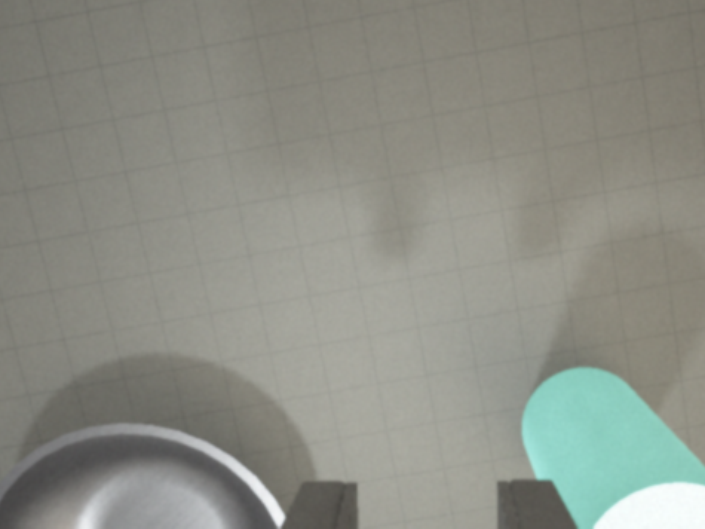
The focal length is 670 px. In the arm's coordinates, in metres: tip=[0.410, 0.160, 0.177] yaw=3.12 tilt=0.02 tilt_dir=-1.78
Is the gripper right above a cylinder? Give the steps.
Cylinder: at (621, 459)
Where the gripper would land: (424, 381)
Gap right in the image ~ 0.044 m
Gap up in the image ~ 0.002 m
Image right, in the arm's axes = (cos(yaw), sin(yaw)) = (cos(3.12), sin(3.12)) = (-1.000, 0.022)
Image up, in the arm's axes = (-sin(yaw), cos(yaw)) = (-0.022, -1.000)
Move = gap right * image right + gap up * image up = 0.044 * (-1.000, 0.022) + 0.002 * (-0.022, -1.000) = (-0.044, -0.001) m
Target = tip + move = (0.410, 0.160) + (-0.044, -0.001) = (0.366, 0.159) m
Distance to move = sqrt((-0.044)**2 + (-0.001)**2) = 0.044 m
Lined up (within 0.02 m)? 0.044 >= 0.02, so no
